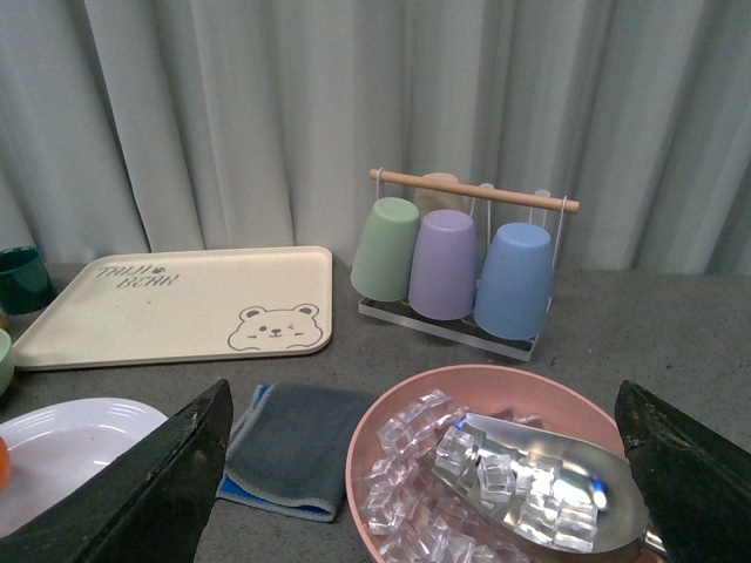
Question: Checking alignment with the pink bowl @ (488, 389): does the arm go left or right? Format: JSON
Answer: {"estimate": "right"}

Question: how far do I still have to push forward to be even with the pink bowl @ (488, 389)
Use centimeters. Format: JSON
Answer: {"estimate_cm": 22.0}

